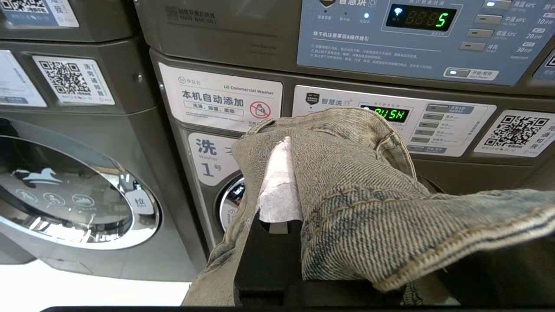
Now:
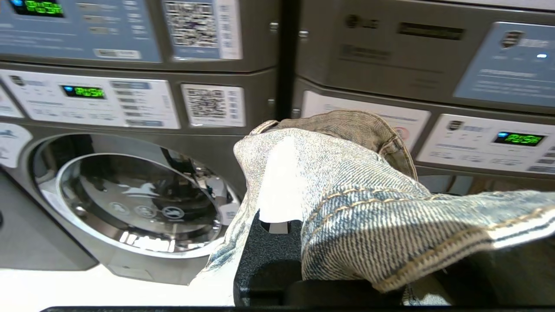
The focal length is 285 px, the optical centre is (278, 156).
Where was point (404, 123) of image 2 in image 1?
[262, 97]
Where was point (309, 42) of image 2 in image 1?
[141, 6]
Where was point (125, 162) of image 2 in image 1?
[13, 145]
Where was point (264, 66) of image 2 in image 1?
[116, 37]
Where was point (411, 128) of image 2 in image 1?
[270, 102]
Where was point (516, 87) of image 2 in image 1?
[357, 53]
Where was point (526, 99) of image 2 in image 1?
[372, 66]
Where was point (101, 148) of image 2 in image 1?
out of view
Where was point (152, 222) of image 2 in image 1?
[69, 212]
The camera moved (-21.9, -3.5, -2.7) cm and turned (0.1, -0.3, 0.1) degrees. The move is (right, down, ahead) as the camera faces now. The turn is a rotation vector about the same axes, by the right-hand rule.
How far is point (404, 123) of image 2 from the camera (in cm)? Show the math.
Match in image 1: (262, 97)
Lens distortion: small
Without the rotation = (262, 97) rotated by (-0.1, 0.3, -0.1) degrees = (263, 98)
Shift in x = 263 - 404 = -141 px
Pixels from centre = 263 - 278 = -15 px
Depth = (focal length × move right - pixels from centre × move ahead) / shift = (285 × (-21.9) - (-15) × (-2.7)) / (-141) = (-6241.5 - 40.5) / (-141) = -6282 / (-141) = 44.6 cm
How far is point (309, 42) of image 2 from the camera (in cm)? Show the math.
Match in image 1: (141, 6)
Lens distortion: small
Without the rotation = (141, 6) rotated by (-0.1, 0.3, -0.1) degrees = (143, 7)
Shift in x = 143 - 309 = -166 px
Pixels from centre = 143 - 278 = -135 px
Depth = (focal length × move right - pixels from centre × move ahead) / shift = (285 × (-21.9) - (-135) × (-2.7)) / (-166) = (-6241.5 - 364.5) / (-166) = -6606 / (-166) = 39.8 cm
